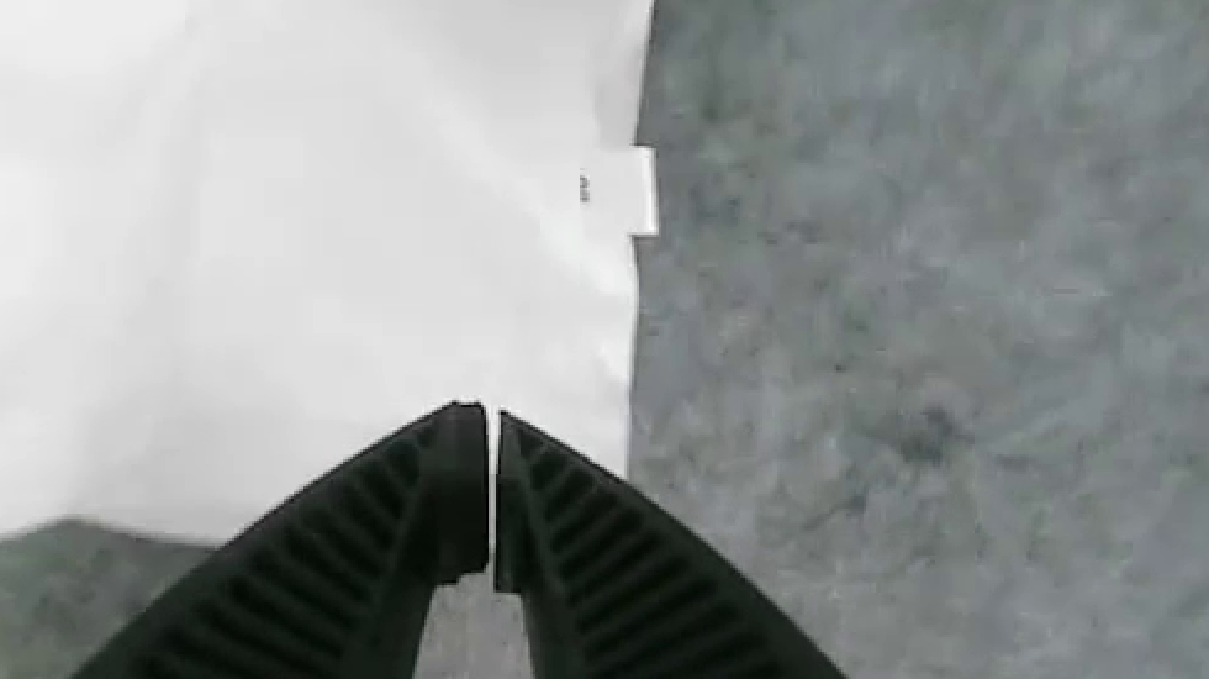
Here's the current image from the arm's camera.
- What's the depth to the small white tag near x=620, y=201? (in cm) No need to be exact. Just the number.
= 22
